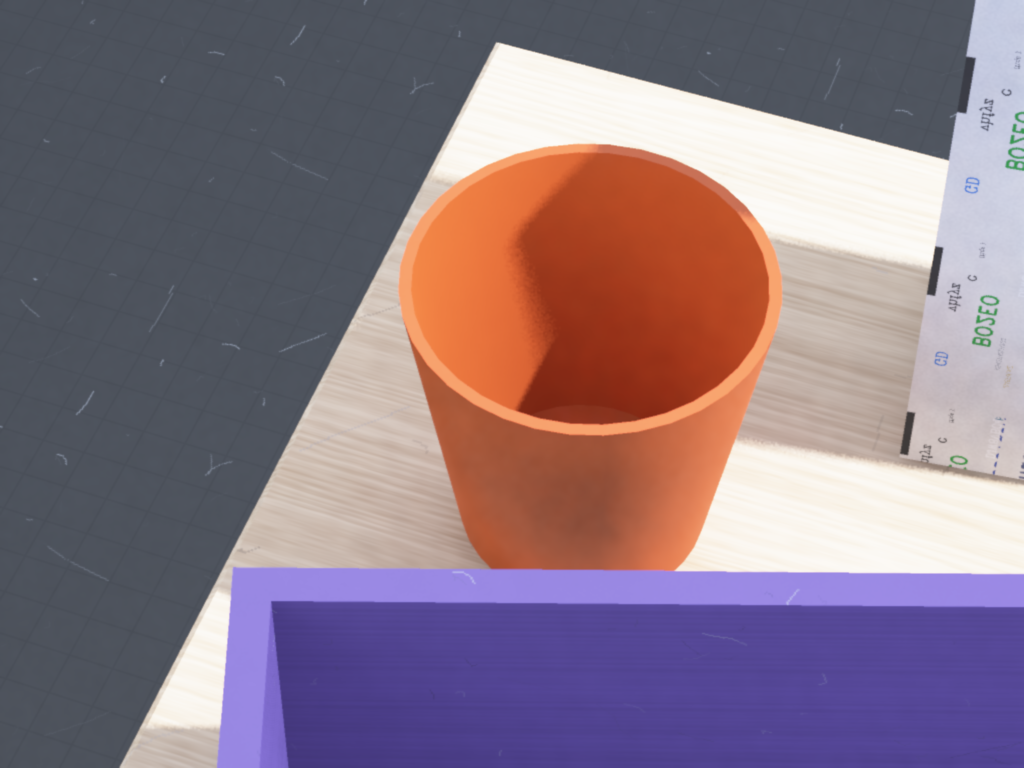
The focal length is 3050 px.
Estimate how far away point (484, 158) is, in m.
0.862
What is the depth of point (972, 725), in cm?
71.4
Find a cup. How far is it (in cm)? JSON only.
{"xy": [592, 339], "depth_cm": 78.6}
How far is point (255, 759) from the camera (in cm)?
65.0
